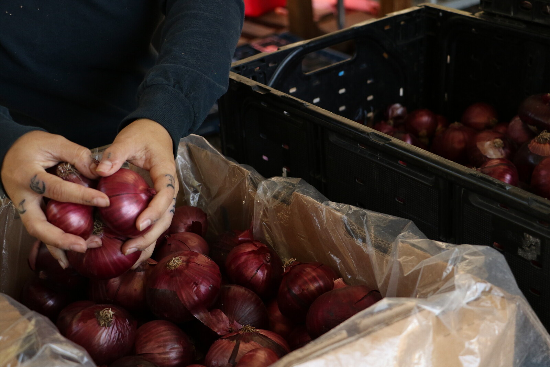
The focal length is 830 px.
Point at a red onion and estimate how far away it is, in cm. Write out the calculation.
Pixel: (338, 307)
Edge pixels: (306, 324), (376, 290)
Size in pixels = √((376 - 306)² + (324 - 290)²) = 78 px
Real size ≈ 8.0 cm
Depth = focal length · real size / size in pixels = 830 · 8.0 / 78 = 85.1 cm
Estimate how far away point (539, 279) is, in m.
0.835
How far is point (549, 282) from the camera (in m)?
0.824
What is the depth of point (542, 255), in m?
0.818
